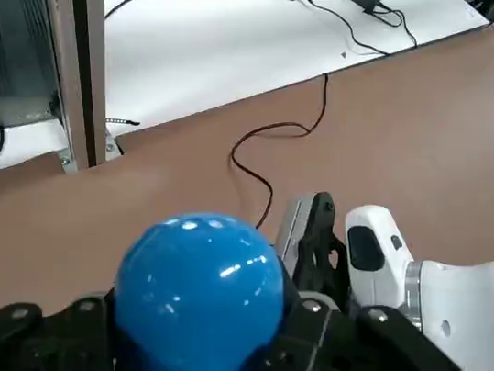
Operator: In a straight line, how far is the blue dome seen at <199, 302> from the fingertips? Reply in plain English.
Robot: The gap from the gripper tips to the blue dome seen at <199, 302> is around 5.8 cm.
